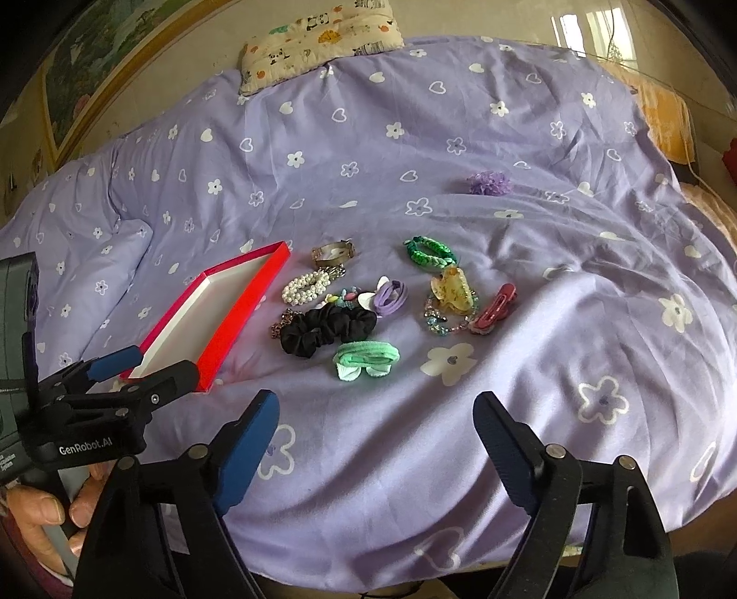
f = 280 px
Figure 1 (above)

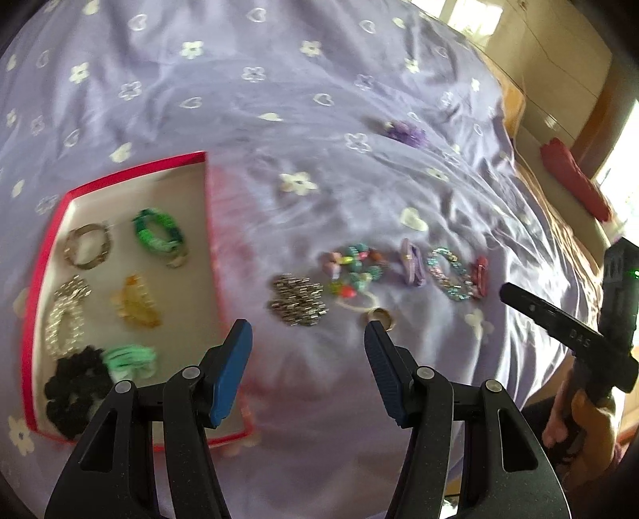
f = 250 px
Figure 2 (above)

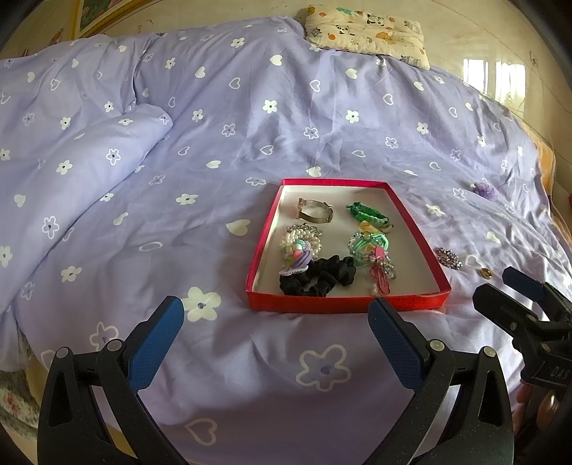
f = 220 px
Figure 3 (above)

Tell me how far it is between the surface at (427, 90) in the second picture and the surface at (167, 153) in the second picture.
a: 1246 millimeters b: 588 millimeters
b

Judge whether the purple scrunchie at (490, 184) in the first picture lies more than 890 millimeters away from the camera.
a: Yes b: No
b

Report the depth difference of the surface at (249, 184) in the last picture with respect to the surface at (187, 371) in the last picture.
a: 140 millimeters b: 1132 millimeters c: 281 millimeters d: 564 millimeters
c

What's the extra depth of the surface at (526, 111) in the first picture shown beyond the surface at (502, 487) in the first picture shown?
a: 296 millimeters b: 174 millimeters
a

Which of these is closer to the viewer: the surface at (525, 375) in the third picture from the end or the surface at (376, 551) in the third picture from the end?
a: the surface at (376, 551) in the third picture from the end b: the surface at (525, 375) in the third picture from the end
a

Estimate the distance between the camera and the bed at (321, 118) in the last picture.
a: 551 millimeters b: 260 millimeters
a

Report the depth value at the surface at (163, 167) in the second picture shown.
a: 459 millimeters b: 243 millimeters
b

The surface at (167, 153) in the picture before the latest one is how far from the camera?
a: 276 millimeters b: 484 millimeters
a

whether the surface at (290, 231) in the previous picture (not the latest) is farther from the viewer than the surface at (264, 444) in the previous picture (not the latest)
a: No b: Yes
b

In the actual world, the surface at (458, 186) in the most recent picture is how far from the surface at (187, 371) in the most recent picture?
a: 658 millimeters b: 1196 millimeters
a

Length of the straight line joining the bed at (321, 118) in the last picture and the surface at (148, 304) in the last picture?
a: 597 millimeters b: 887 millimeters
a

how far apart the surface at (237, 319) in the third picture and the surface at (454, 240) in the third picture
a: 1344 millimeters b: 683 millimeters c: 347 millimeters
c

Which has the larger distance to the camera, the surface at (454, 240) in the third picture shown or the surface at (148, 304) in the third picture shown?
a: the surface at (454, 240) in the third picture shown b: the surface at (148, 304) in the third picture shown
a

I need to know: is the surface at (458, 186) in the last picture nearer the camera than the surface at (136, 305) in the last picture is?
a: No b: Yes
a

